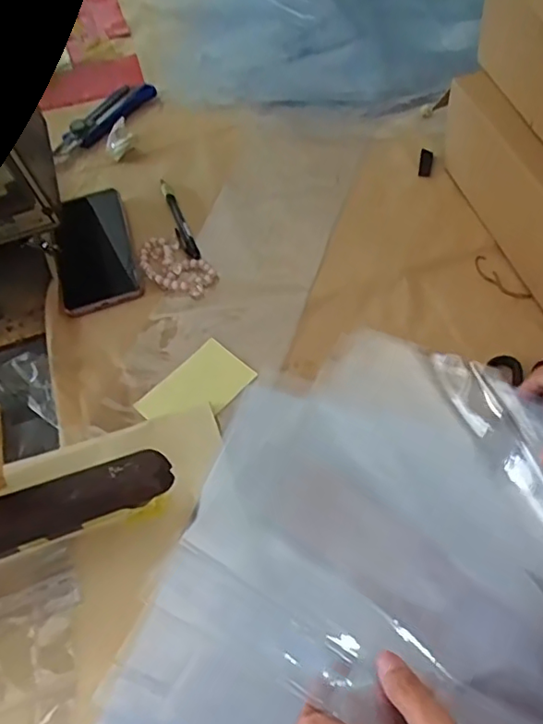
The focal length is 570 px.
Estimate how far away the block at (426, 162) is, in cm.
64.9
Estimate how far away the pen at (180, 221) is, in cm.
62.5
